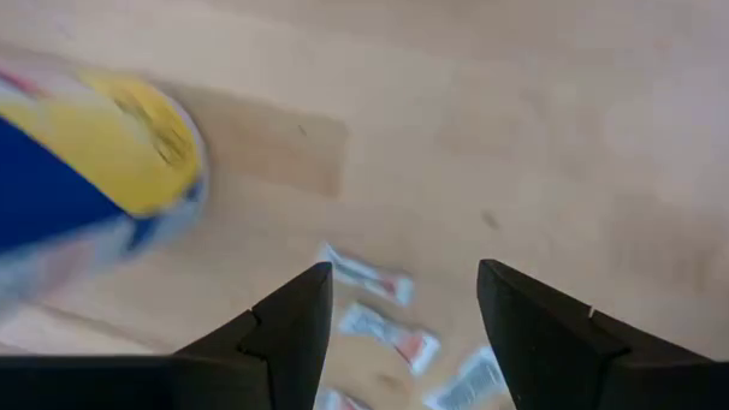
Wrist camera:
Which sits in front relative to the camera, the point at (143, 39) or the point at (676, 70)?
point at (676, 70)
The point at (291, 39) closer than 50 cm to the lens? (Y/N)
Y
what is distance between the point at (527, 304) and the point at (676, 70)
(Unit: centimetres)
19.6
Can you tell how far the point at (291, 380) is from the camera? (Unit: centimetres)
6.9
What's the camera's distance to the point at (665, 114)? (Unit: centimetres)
20.2
